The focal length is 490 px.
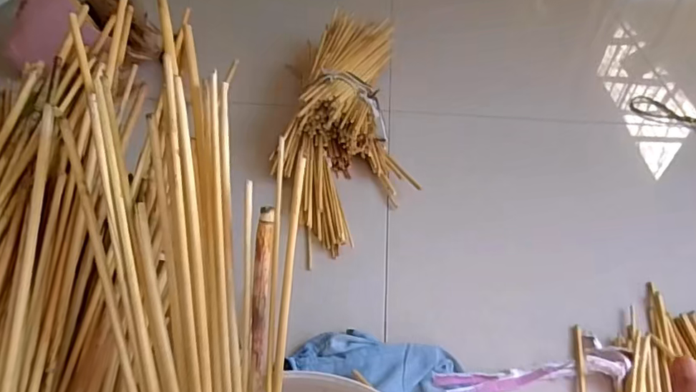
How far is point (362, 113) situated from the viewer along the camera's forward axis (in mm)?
1143

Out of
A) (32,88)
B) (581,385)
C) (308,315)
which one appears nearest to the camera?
(32,88)

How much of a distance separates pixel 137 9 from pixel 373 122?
84.0 centimetres

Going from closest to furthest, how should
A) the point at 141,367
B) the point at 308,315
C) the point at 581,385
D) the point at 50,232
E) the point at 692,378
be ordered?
the point at 692,378 → the point at 141,367 → the point at 50,232 → the point at 581,385 → the point at 308,315

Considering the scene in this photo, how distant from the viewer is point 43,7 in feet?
4.350

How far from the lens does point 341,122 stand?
3.631ft

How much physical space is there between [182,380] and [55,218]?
0.199m

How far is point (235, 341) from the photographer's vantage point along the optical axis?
1.308 ft

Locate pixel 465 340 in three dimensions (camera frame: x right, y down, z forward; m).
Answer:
(0.216, 0.265, 0.893)

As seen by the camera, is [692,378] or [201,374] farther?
[201,374]

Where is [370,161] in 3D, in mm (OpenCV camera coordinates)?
(52, -80, 1127)

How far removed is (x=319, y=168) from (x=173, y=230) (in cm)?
72.7

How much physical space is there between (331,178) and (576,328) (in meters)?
0.572

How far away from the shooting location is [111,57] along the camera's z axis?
52.8cm

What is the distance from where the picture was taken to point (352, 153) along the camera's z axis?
44.58 inches

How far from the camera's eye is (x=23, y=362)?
15.89 inches

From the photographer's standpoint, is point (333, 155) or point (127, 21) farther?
point (333, 155)

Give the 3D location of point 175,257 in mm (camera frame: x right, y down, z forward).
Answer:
(-140, 50, 394)

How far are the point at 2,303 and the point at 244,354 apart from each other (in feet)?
0.690

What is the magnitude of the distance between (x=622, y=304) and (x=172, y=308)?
85.5 centimetres

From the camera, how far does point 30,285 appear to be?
1.360 ft

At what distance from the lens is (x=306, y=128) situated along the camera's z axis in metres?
1.119

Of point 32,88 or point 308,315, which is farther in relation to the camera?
point 308,315
